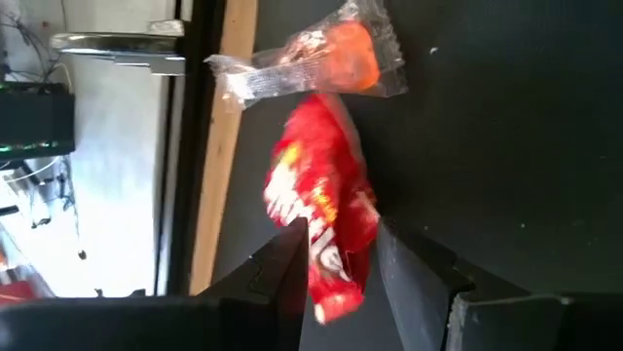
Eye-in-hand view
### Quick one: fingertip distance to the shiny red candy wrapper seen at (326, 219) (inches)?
0.3

